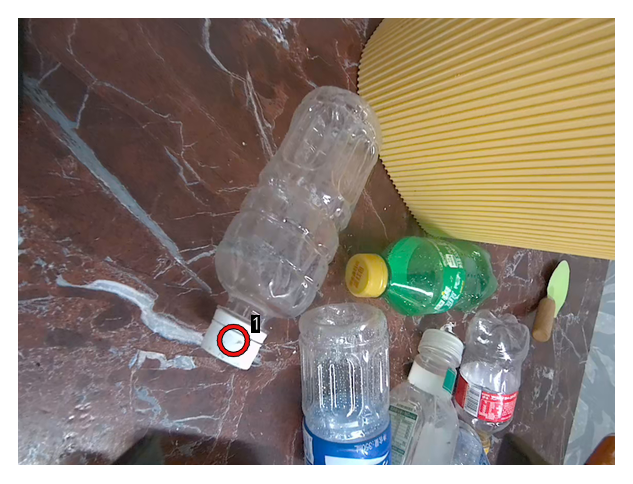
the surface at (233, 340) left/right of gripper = left
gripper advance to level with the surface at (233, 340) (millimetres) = 86
